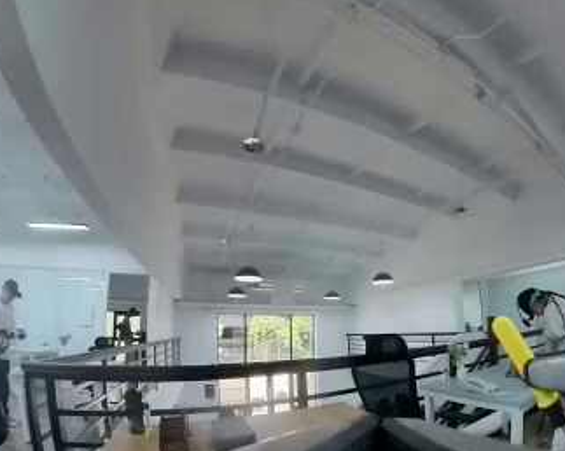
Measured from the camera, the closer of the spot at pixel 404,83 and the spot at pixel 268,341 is the spot at pixel 404,83.
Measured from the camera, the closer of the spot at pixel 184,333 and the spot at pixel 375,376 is the spot at pixel 375,376.
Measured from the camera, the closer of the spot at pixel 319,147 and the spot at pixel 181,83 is the spot at pixel 181,83.
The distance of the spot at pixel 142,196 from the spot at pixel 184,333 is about 436 cm.
